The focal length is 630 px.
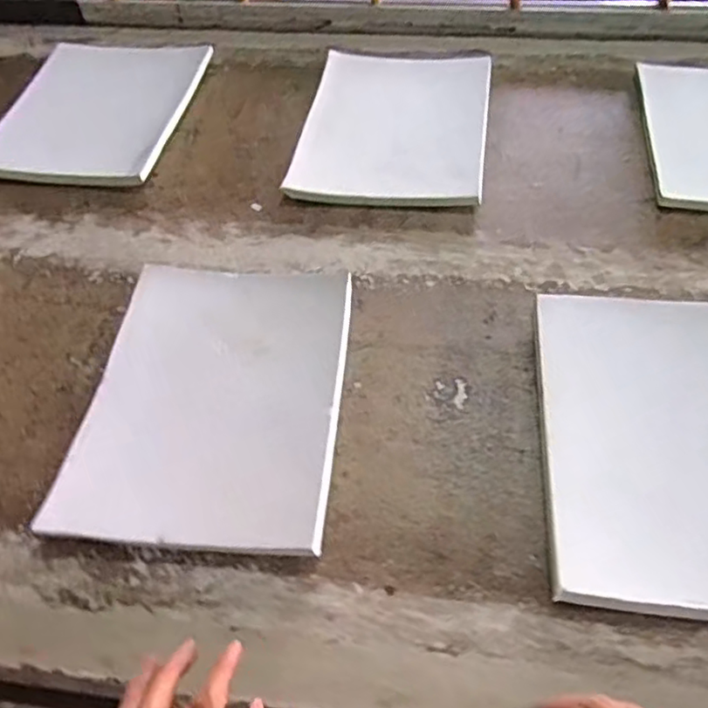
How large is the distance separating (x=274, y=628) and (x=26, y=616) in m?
0.17

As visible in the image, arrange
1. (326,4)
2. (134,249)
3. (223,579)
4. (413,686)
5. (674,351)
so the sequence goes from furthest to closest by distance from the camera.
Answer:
1. (326,4)
2. (134,249)
3. (674,351)
4. (223,579)
5. (413,686)

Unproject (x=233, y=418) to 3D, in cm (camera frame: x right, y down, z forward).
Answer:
(-9.8, 5.3, 51.4)

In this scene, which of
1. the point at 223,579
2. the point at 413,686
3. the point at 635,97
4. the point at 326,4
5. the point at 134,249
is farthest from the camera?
the point at 326,4

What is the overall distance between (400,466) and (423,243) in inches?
10.00

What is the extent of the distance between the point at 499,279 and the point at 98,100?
555mm

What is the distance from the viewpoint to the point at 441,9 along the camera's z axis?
87.1cm

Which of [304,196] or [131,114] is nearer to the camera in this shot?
[304,196]

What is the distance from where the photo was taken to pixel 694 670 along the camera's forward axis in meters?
0.41

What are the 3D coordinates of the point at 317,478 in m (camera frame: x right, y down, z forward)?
(-0.028, 0.094, 0.476)

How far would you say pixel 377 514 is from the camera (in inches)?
18.83

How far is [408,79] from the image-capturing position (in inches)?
30.67

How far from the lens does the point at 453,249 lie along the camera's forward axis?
641mm

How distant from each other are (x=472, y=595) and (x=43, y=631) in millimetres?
297

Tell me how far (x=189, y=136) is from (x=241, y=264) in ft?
0.78

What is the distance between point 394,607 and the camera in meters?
0.44

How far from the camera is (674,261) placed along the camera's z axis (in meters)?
0.61

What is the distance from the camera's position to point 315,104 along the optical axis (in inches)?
30.31

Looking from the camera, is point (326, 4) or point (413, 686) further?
point (326, 4)

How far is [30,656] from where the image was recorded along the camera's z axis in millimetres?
423

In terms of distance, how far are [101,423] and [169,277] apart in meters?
0.17

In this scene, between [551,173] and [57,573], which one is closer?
[57,573]

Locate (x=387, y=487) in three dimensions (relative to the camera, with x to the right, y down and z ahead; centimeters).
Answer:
(2.6, 10.4, 49.0)
